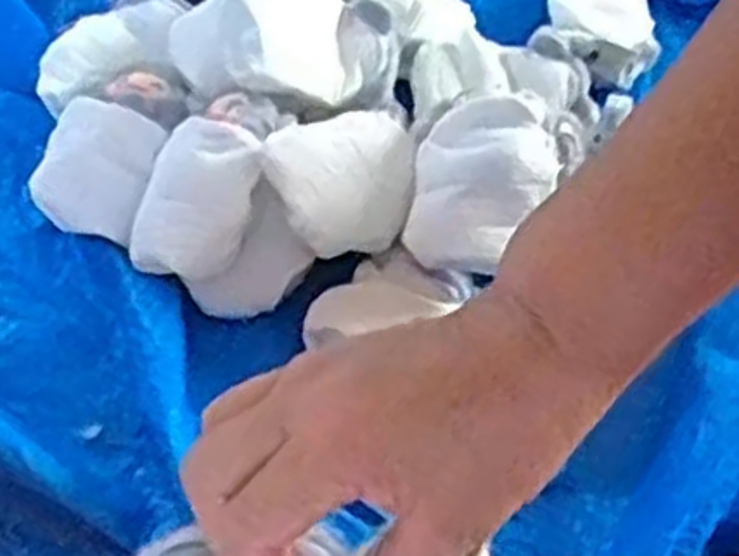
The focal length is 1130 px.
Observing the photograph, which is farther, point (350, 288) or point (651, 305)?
point (350, 288)

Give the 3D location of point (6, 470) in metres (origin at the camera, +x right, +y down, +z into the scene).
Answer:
(-0.286, 0.151, 0.879)

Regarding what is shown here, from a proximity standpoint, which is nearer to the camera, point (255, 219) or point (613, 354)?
point (613, 354)

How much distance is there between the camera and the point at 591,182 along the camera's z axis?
341 mm

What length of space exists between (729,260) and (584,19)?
0.851 m

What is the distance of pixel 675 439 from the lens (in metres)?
0.909

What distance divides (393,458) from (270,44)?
72.1cm

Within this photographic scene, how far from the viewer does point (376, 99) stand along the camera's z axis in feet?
3.486

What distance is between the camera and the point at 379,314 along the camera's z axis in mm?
981

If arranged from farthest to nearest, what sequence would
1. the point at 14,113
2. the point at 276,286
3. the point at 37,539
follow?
1. the point at 14,113
2. the point at 276,286
3. the point at 37,539

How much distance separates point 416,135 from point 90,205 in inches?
11.68

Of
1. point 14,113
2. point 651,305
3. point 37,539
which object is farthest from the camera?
point 14,113

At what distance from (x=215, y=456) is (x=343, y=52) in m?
0.747

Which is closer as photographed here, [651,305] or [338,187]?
[651,305]

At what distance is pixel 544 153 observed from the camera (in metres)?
0.952

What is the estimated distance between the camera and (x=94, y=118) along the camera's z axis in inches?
39.58

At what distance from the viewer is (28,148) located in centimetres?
110.0

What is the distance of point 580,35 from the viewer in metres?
1.132

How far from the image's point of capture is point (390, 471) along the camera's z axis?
331mm

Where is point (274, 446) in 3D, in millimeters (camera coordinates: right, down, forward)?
(-29, 52, 346)

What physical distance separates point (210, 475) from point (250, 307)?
2.079 feet

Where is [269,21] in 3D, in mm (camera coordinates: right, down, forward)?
(-88, -224, 994)

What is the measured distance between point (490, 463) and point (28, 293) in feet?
2.506
